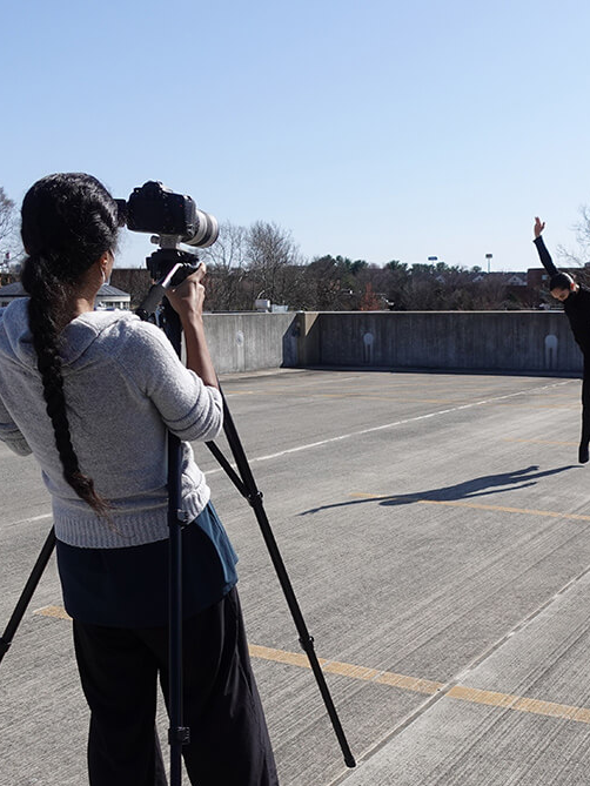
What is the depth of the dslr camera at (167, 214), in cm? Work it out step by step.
Endpoints: (115, 199), (211, 246)
Actual span ≈ 28.8 cm
Apparent span = √((211 - 115)² + (246 - 199)²) = 107 px
Focal length ≈ 1010 px
Distance = focal length × actual span / apparent span = 1010 × 28.8 / 107 = 271.9 cm
